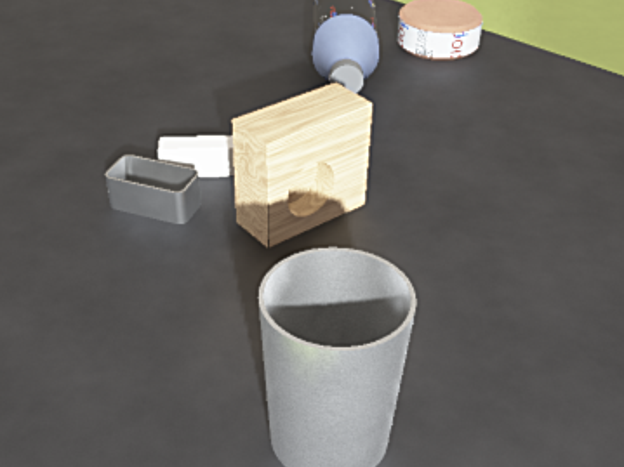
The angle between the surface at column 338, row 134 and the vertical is 0°.
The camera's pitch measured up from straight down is 53°.
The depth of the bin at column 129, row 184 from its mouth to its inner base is 3 cm.
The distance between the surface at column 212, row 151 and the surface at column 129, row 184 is 8 cm.
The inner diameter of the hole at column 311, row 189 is 4 cm.
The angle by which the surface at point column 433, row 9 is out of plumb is 90°.
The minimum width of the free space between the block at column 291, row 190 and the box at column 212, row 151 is 5 cm.
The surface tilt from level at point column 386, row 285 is 87°.
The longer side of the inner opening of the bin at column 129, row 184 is 6 cm.
